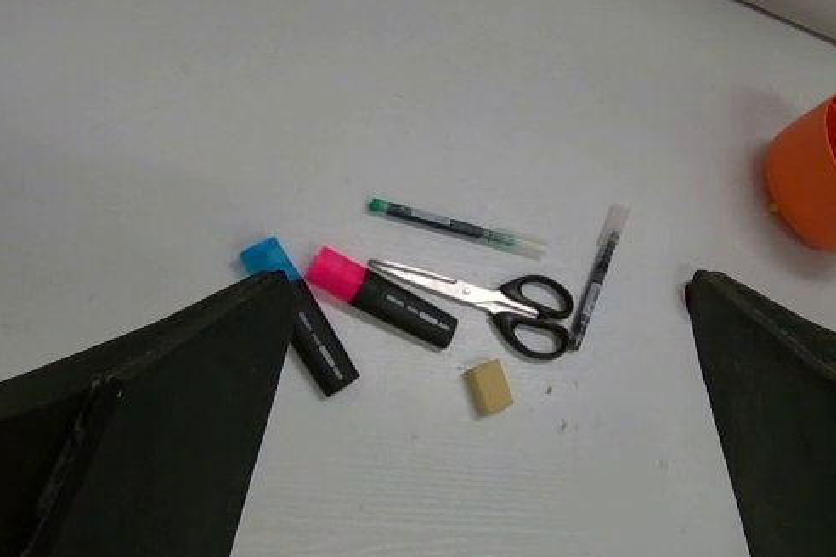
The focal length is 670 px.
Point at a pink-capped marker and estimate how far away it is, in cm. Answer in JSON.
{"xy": [335, 274], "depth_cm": 42.4}
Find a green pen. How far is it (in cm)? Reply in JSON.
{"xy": [505, 240], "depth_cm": 50.8}
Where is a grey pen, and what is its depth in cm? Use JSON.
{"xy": [619, 214], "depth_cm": 57.7}
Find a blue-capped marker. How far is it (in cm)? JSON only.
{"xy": [316, 345], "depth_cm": 40.2}
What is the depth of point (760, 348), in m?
0.110
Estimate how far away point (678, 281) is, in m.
0.579
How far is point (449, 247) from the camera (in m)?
0.488
